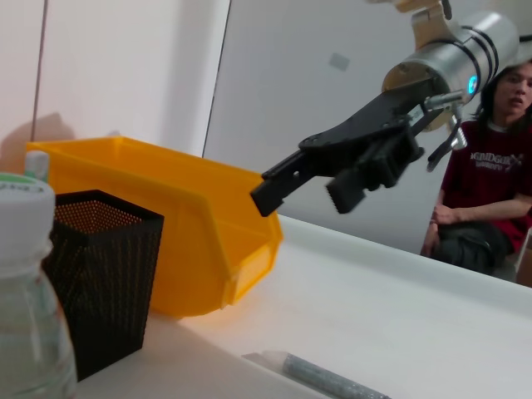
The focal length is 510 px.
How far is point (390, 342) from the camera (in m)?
0.486
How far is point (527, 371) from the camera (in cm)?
48.3
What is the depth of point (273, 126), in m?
0.846
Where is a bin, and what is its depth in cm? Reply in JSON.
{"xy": [183, 217], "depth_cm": 41.6}
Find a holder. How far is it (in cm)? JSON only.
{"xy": [100, 283], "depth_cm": 33.0}
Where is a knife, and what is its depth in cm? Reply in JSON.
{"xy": [325, 377], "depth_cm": 39.1}
